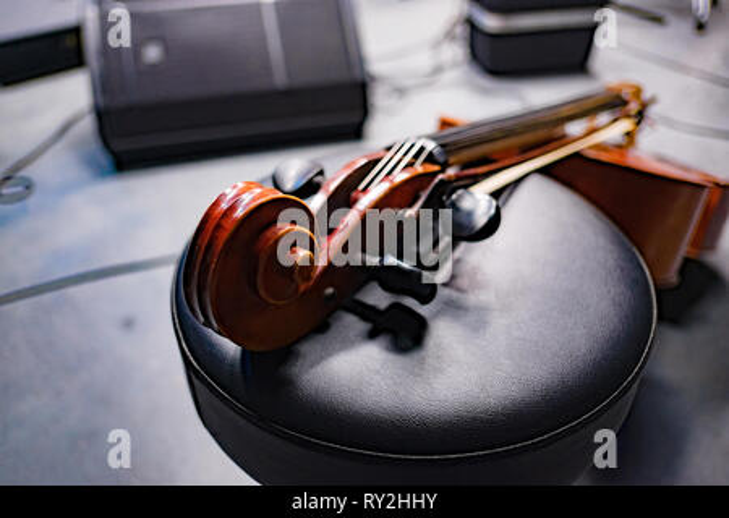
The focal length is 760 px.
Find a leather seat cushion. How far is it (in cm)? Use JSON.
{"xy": [473, 350], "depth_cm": 48.3}
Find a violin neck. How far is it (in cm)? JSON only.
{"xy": [519, 128], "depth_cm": 62.5}
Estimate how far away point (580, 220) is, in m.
0.59
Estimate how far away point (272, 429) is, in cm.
45.4
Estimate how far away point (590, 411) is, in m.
0.46
